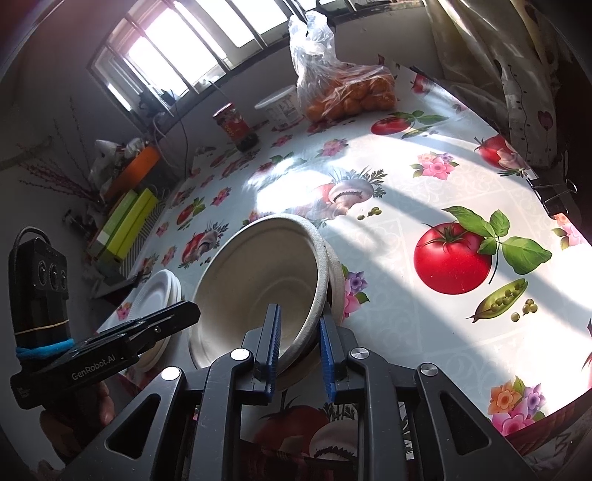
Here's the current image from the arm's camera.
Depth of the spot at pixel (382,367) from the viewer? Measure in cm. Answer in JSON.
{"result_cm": 6.9}
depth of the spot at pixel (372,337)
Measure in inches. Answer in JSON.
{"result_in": 6.0}
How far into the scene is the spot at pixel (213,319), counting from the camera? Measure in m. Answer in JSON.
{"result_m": 0.181}
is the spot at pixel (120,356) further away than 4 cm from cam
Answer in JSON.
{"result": true}
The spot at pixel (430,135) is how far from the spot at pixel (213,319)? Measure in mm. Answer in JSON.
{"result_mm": 342}
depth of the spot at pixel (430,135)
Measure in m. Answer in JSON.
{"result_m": 0.242}
